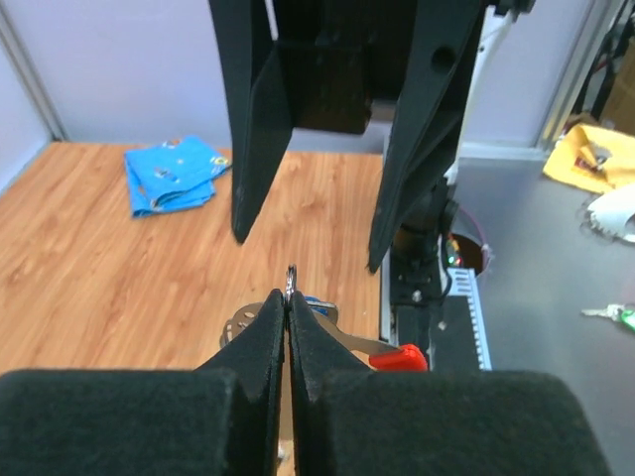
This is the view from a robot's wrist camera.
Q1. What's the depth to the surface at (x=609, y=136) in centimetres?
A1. The z-distance from the camera to the surface at (x=609, y=136) is 80.5 cm.

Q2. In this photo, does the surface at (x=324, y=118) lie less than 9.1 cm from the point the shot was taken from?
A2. No

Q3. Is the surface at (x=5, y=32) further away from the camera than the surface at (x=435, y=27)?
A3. Yes

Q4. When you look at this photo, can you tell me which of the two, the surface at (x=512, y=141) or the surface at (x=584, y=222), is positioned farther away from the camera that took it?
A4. Comparing how far the surface at (x=512, y=141) and the surface at (x=584, y=222) are from the camera, the farther is the surface at (x=512, y=141).

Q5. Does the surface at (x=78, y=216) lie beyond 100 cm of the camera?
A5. No

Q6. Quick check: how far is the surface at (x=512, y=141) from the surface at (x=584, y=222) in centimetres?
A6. A string stretched from the surface at (x=512, y=141) to the surface at (x=584, y=222) would measure 22.1 cm.

